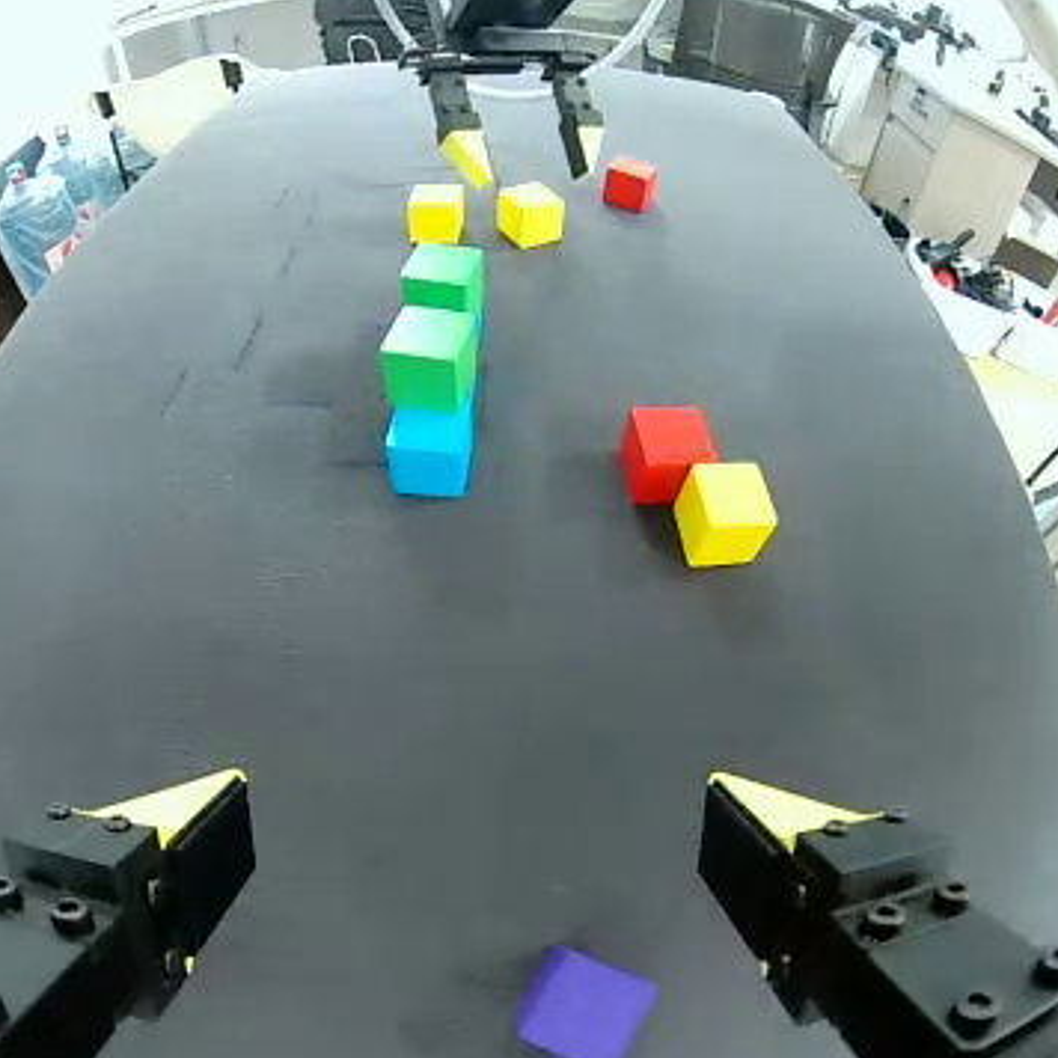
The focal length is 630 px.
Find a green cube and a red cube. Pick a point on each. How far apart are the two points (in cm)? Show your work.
Green cube: at (429, 355), depth ≈ 22.4 cm
Red cube: at (667, 438), depth ≈ 24.1 cm
Gap in the image plane ≈ 9.8 cm
Depth gap = 24.1 - 22.4 = 1.7 cm
Distance = √(gap in the image plane² + depth gap²) = √(9.8² + 1.7²) = 9.9 cm
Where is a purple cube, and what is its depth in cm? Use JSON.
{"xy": [581, 1014], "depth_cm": 13.8}
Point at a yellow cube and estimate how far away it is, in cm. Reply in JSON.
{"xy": [726, 512], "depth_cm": 22.2}
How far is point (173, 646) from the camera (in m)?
0.228
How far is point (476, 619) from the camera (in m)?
0.234
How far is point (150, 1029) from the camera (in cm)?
15.1
